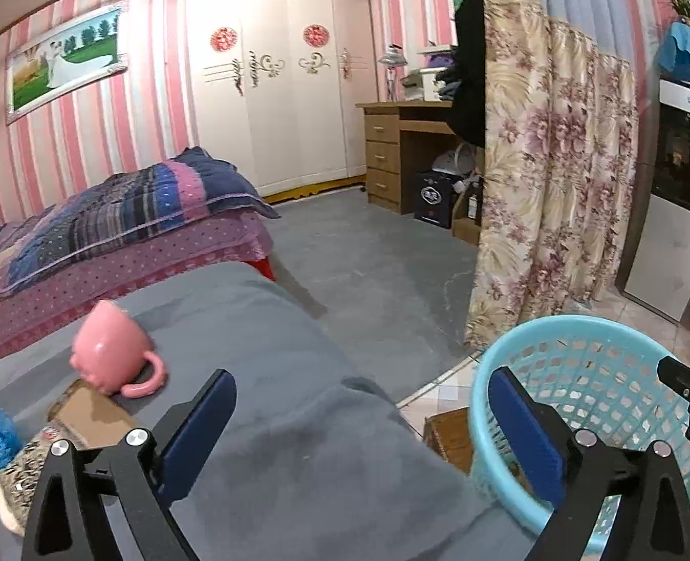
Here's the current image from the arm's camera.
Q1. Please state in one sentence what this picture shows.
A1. The picture shows robotic gripper fingers above a grey fabric surface holding a mug and other items, in a furnished room with a bed, a desk and a curtain.

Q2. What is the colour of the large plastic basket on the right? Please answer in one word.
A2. Blue

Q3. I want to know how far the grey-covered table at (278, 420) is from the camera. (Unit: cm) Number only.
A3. 21.2

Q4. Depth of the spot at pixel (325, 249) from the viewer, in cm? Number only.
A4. 167.4

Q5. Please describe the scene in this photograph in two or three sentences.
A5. The photograph shows a room with striped wallpaper, a bed with patterned bedding, pale cabinets and a wooden desk. In the foreground, a pink mug and a few other items rest on a surface covered with grey fabric, beside a plastic basket. Dark gripper fingers are visible along the lower part of the view, and a floral curtain hangs on the right.

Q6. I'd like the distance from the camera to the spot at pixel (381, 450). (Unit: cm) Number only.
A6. 19.3

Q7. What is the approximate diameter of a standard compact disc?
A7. About 12 centimetres

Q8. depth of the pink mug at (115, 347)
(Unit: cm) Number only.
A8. 22.8

